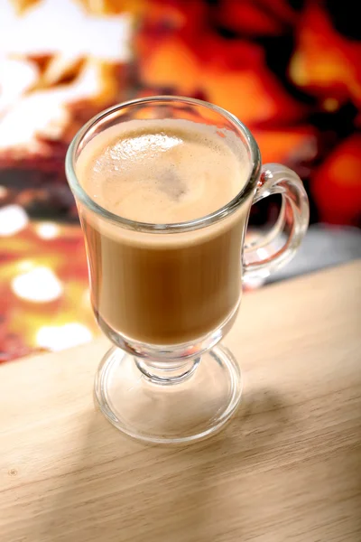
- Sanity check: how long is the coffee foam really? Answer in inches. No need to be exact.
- About 3 inches.
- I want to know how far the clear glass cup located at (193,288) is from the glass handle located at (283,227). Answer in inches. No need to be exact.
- About 3 inches.
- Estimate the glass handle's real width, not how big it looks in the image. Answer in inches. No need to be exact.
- About 1 inch.
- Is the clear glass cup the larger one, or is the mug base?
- The clear glass cup.
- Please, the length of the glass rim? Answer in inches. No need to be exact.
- About 3 inches.
